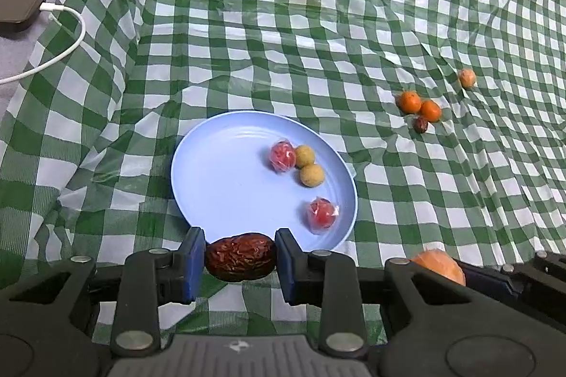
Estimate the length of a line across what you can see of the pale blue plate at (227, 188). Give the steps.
Real size ≈ 19.9 cm
Edge pixels: (171, 171), (355, 187)
Apparent size = √((355 − 171)² + (187 − 171)²) = 185 px
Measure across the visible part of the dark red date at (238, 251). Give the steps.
Real size ≈ 1.8 cm
Edge pixels: (237, 235), (242, 280)
Apparent size = √((242 − 237)² + (280 − 235)²) = 45 px
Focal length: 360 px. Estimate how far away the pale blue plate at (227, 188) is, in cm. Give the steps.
Distance = focal length × real size / apparent size = 360 × 19.9 / 185 = 38.7 cm
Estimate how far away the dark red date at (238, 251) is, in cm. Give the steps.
Distance = focal length × real size / apparent size = 360 × 1.8 / 45 = 14.4 cm
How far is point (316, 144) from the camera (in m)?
0.42
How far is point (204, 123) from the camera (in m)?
0.40
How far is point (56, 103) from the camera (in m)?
0.29
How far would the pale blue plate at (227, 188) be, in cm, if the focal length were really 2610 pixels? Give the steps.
Distance = focal length × real size / apparent size = 2610 × 19.9 / 185 = 280.8 cm
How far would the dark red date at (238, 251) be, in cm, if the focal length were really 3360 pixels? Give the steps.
Distance = focal length × real size / apparent size = 3360 × 1.8 / 45 = 134.4 cm
